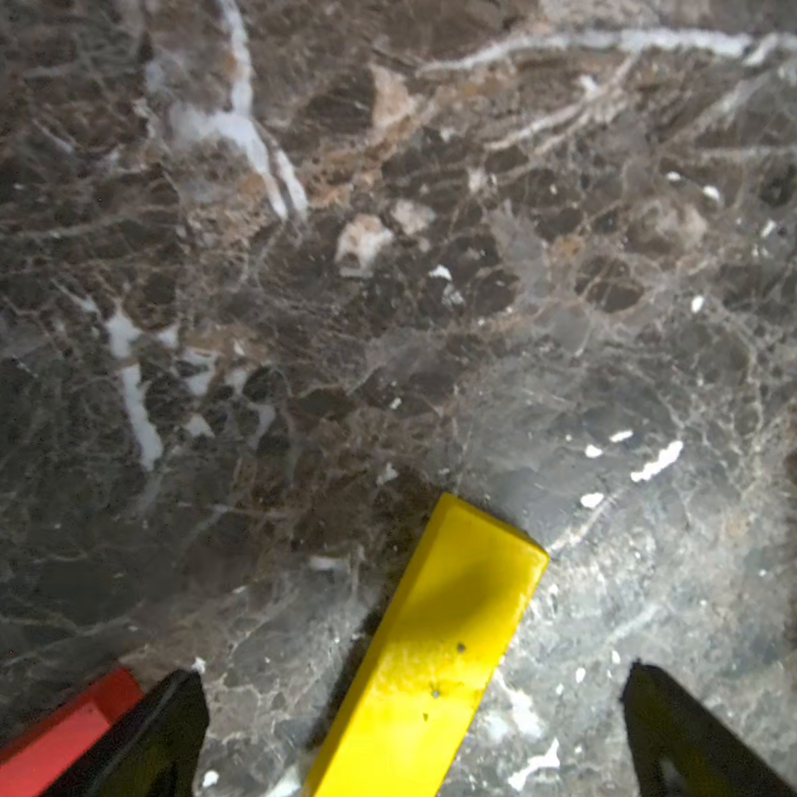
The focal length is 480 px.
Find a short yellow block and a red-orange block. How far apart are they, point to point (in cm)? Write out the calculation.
Short yellow block: pixel (424, 683), depth: about 11.7 cm
Red-orange block: pixel (31, 765), depth: about 11.3 cm
Offset in the image plane: about 9.4 cm
Depth offset = 11.7 - 11.3 = 0.4 cm
Distance = sqrt(offset in the image plane^2 + depth offset^2) = sqrt(9.4^2 + 0.4^2) = 9.4 cm
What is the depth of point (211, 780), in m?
0.132
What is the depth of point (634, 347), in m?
0.134
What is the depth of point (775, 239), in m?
0.136
